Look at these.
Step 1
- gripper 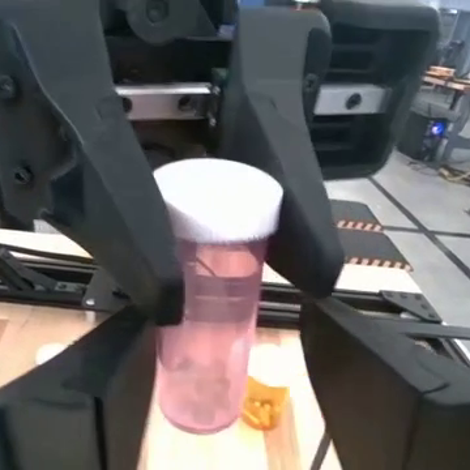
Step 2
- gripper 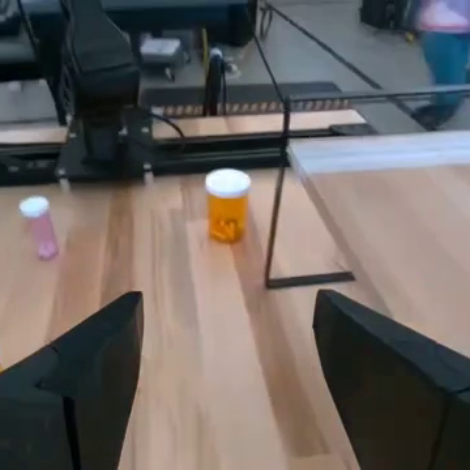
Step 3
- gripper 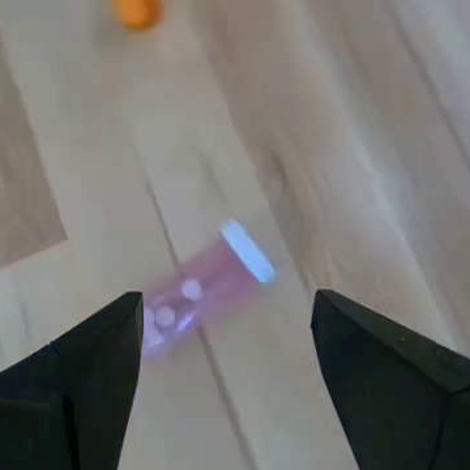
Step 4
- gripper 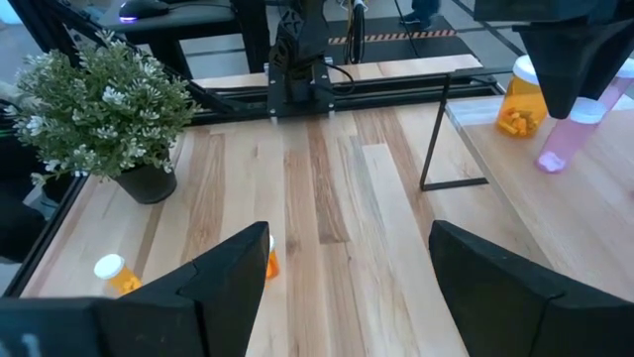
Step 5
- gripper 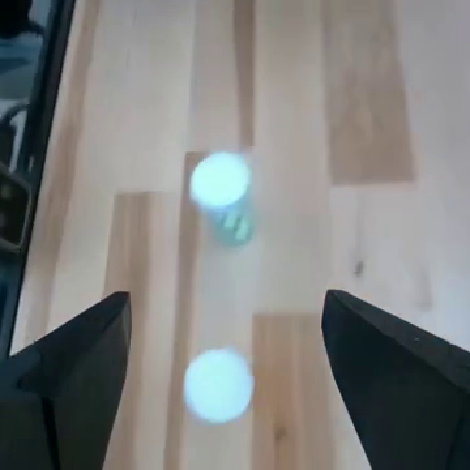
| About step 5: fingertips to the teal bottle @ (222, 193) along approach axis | 85 mm |
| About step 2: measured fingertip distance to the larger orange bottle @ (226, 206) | 321 mm |
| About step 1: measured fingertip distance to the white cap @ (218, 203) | 40 mm |
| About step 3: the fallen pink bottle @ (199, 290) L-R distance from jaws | Left by 7 mm |
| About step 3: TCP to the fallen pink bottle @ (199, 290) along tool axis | 61 mm |
